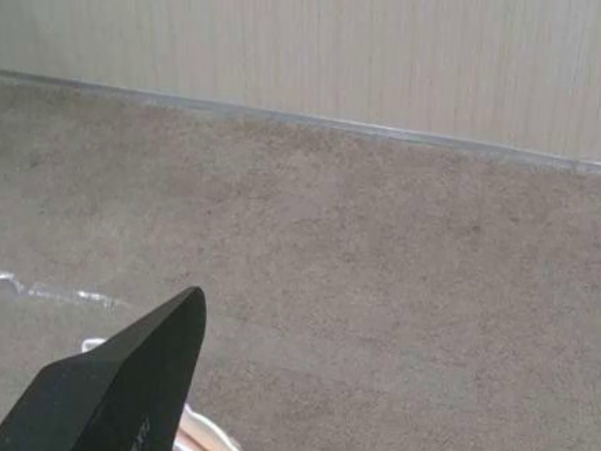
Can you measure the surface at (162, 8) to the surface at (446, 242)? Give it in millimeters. Roughly 545 mm.
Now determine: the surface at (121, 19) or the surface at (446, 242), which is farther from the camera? The surface at (121, 19).
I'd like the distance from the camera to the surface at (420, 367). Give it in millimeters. Roughly 657 mm.
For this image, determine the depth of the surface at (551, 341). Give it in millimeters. Roughly 678 mm.
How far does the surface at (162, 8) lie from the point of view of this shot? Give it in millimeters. Roughly 1095 mm.
